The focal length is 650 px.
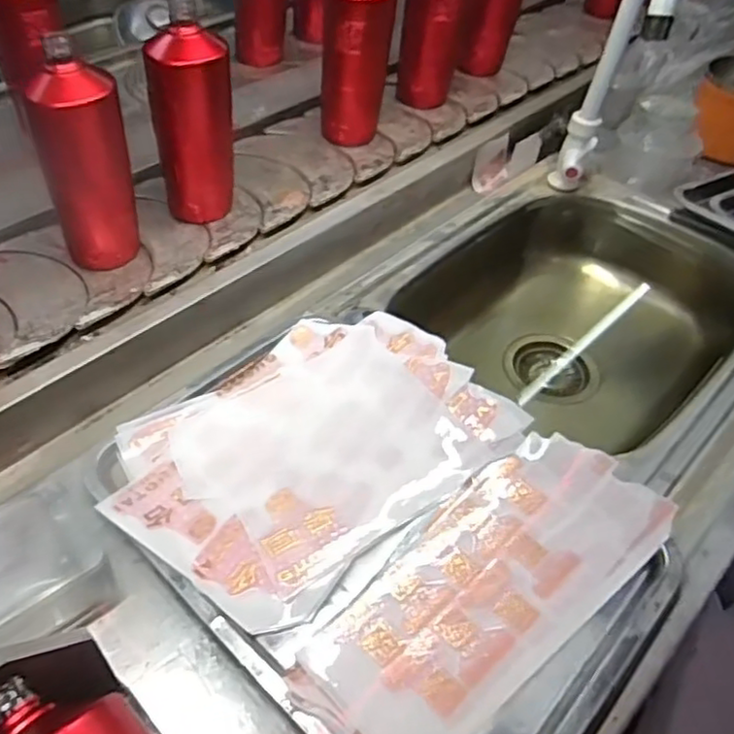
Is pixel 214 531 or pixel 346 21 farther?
pixel 346 21

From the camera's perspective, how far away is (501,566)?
1.608ft

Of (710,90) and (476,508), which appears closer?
(476,508)

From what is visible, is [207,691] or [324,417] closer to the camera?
[207,691]

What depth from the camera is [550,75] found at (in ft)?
3.55

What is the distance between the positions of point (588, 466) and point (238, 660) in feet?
1.00

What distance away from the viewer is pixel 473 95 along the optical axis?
103.1 centimetres

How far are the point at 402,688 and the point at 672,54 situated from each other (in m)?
0.93

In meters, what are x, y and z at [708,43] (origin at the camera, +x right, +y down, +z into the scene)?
(0.460, -0.442, 0.966)

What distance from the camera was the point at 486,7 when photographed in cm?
100.1

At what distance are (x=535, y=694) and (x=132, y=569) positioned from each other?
28.9cm

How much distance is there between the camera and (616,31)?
758mm

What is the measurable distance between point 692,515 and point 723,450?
0.09 meters

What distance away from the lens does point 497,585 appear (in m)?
0.48

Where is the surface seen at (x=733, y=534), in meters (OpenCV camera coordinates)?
(0.275, 0.128, 0.534)

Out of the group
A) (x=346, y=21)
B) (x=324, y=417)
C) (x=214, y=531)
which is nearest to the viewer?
(x=214, y=531)

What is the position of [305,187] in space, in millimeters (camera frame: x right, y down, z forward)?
(-78, -217, 795)

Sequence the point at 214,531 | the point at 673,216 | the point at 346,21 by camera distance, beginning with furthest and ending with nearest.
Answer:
the point at 673,216 → the point at 346,21 → the point at 214,531

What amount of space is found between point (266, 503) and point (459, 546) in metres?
0.15

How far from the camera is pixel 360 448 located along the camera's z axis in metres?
0.56

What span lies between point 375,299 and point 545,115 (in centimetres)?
46.0

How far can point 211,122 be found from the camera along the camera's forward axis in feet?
2.17

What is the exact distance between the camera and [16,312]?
1.982ft
